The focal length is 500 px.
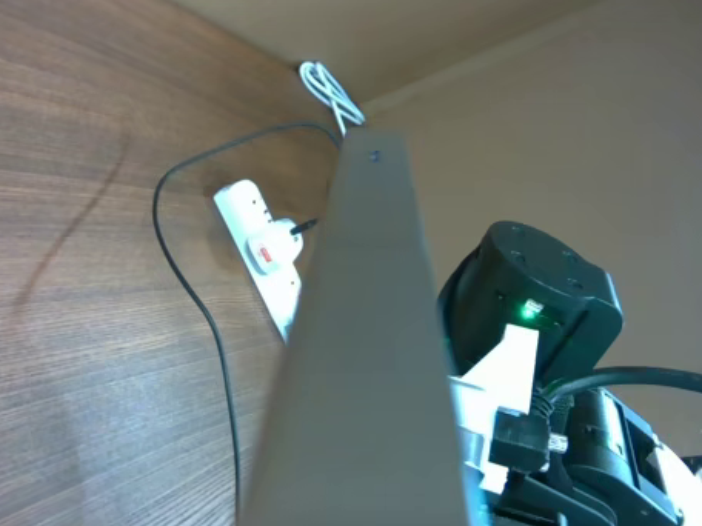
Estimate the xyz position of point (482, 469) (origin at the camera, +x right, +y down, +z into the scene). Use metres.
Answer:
(0.036, 0.057, 0.135)

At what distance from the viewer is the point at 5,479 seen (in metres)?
0.322

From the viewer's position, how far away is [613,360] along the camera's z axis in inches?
32.22

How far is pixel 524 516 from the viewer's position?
179 millimetres

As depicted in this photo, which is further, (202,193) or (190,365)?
(202,193)

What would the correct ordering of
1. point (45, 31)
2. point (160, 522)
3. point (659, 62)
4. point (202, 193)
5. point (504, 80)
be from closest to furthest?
point (160, 522), point (45, 31), point (202, 193), point (659, 62), point (504, 80)

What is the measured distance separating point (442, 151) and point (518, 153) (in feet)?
0.456

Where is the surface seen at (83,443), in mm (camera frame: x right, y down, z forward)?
(-194, 132, 369)

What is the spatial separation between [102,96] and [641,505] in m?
0.511

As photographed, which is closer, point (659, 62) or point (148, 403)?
point (148, 403)

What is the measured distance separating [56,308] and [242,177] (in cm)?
29.0

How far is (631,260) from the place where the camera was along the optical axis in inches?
31.27

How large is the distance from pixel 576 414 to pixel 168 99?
497 mm

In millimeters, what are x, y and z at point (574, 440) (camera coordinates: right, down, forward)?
(107, 85, 231)

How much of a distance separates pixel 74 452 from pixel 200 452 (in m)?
0.118

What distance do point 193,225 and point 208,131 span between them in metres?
0.129

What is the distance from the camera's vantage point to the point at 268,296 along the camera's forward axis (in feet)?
1.930

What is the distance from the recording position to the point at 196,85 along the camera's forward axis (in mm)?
590

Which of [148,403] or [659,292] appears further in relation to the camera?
[659,292]

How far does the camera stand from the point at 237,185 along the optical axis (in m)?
0.568

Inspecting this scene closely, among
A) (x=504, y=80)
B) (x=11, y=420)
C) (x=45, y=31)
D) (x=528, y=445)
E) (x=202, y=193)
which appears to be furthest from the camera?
(x=504, y=80)

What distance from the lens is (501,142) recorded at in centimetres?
87.5

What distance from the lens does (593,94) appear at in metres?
0.797
